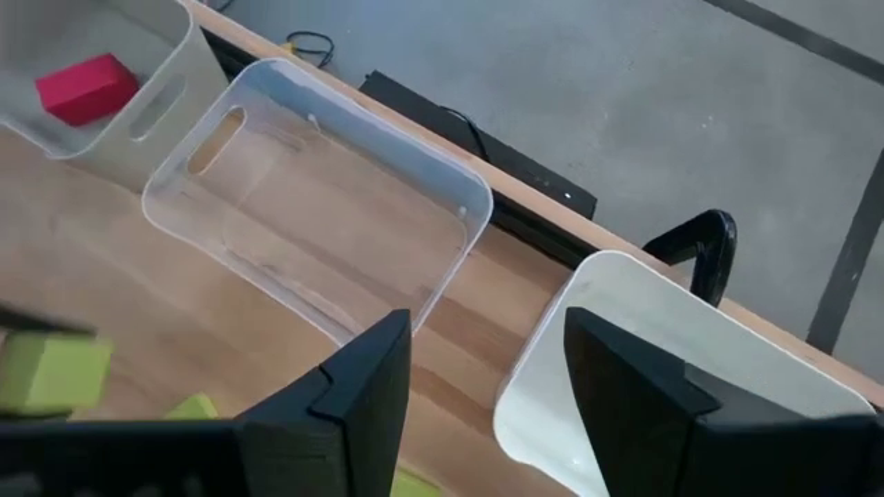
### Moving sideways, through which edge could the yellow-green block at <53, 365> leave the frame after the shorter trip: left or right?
left

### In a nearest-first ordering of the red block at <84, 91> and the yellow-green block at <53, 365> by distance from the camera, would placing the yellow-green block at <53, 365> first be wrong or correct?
correct

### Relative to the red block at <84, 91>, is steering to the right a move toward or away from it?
away from

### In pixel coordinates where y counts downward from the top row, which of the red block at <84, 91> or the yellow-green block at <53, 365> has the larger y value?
the yellow-green block

